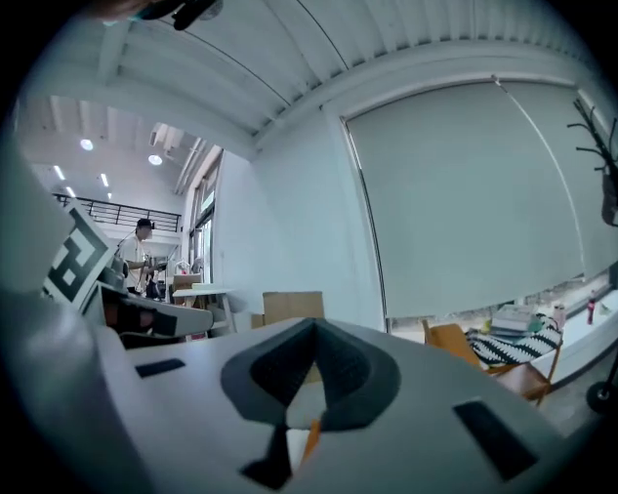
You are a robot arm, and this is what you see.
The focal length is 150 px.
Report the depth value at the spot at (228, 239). Approx. 189.5 cm
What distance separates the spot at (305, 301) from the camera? Approx. 104.2 cm
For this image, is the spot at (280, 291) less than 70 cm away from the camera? No
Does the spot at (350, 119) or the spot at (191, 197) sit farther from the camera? The spot at (191, 197)
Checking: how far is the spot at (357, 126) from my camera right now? Approx. 111.5 cm
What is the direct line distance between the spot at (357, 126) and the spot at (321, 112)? Approx. 38.5 cm
